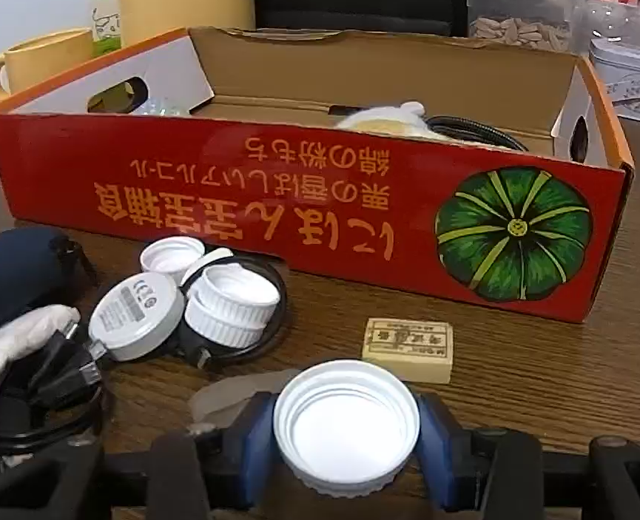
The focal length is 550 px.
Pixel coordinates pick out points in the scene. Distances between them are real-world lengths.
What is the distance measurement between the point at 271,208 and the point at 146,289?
61mm

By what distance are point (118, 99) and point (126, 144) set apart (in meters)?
0.157

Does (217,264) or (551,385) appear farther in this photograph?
(217,264)

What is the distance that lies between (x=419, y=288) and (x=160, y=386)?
0.361 feet

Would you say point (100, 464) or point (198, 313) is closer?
point (100, 464)

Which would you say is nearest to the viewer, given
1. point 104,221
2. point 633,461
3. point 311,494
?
point 633,461

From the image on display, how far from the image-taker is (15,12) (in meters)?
0.844

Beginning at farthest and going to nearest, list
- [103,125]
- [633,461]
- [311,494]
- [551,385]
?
[103,125] > [551,385] > [311,494] > [633,461]

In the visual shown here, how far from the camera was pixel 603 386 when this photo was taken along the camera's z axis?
17.9 cm

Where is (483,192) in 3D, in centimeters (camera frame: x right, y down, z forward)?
(5.8, -2.4, 19.1)

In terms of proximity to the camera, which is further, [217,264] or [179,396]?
[217,264]

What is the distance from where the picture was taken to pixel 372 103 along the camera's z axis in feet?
1.382

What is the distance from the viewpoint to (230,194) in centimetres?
23.2

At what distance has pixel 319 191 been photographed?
0.216 metres

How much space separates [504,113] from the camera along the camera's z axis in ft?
1.264

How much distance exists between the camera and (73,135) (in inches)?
9.66

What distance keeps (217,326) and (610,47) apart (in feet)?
1.524

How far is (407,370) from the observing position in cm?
18.2

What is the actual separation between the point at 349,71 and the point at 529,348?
0.938 feet

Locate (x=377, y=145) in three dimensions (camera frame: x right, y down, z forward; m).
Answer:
(0.021, -0.041, 0.195)

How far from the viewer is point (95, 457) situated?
0.270ft

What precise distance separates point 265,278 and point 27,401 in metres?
0.102

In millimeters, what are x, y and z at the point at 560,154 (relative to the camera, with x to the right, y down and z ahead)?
(159, -71, 337)
